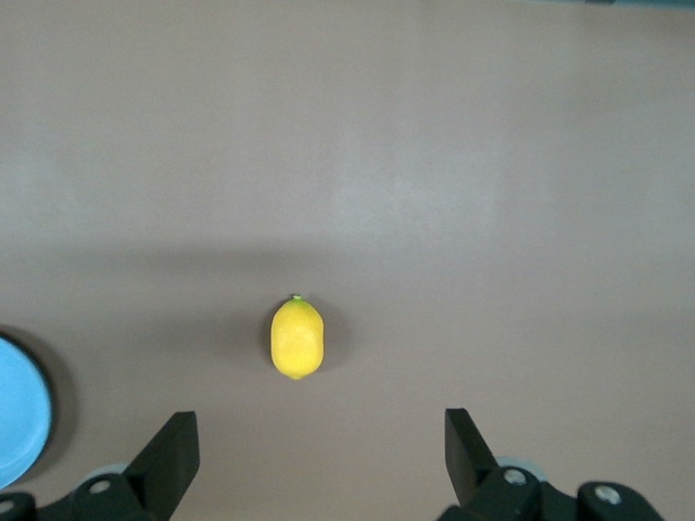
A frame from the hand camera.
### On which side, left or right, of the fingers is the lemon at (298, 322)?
Left.

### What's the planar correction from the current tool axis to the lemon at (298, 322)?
Left 1.6 inches / down 1.4 inches.

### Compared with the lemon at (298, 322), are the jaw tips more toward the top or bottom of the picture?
Bottom.

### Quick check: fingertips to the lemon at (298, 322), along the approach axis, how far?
10.8 inches.

